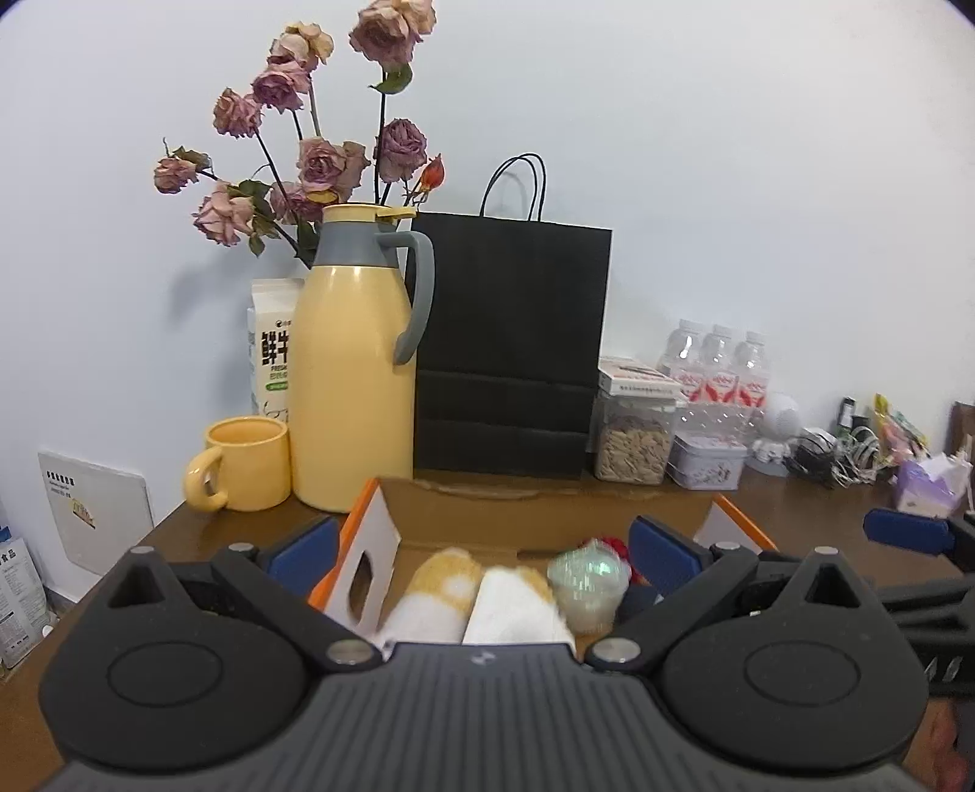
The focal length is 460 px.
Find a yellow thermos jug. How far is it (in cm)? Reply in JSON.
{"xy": [357, 334], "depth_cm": 41.2}
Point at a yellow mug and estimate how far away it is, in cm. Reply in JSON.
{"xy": [245, 460], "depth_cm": 41.0}
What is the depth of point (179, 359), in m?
0.673
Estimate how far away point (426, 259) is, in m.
0.394
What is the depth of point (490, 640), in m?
0.229
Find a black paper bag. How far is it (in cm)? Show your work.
Position in the image: (509, 348)
Endpoints: (494, 473), (512, 220)
Size in the image = √((512 - 494)² + (473 - 220)²) = 254 px
Real size ≈ 32.4 cm
Depth = focal length × real size / size in the image = 460 × 32.4 / 254 = 58.7 cm
